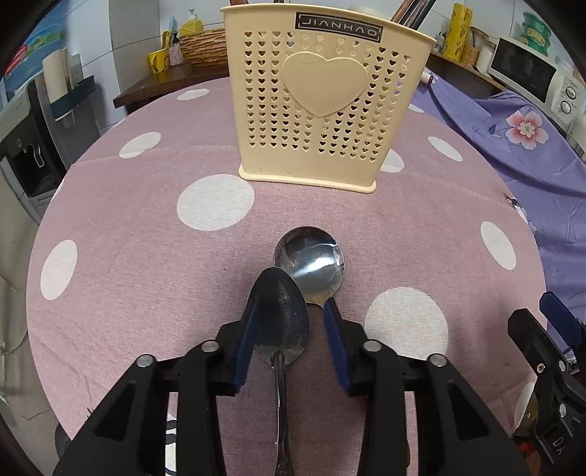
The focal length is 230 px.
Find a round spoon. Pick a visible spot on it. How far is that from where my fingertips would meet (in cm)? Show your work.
Where the fingertips would meet: at (292, 304), depth ≈ 13.1 cm
Round spoon: at (311, 264), depth ≈ 13.3 cm
Forward = object depth - fingertip depth = 13.3 - 13.1 = 0.2 cm
Right of the fingertips ≈ 1.2 cm
Down from the fingertips ≈ -2.4 cm
Straight-line distance = sqrt(forward^2 + right^2 + down^2) = sqrt(0.2^2 + 1.2^2 + (-2.4)^2) = 2.7 cm
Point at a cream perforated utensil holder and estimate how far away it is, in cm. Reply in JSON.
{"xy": [322, 110], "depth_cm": 13.9}
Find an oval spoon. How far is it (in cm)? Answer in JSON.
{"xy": [282, 315], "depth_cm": 11.6}
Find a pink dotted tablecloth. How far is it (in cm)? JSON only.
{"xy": [147, 256], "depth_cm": 14.9}
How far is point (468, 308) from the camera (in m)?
0.142
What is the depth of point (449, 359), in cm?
11.9
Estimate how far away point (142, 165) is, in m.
0.214
